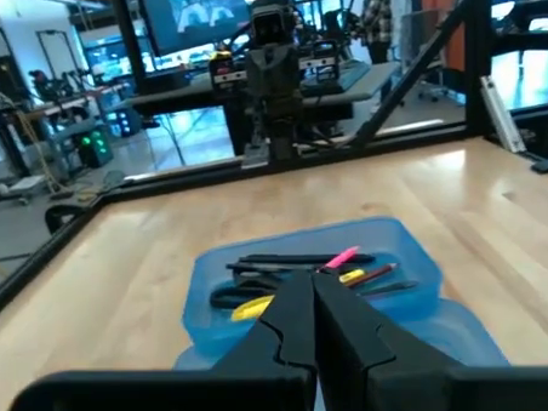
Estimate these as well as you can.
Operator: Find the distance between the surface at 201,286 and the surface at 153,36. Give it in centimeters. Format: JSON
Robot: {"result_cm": 94.0}
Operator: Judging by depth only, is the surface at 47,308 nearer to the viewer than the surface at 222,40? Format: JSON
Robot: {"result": true}
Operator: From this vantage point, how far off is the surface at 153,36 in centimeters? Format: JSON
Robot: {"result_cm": 111.1}
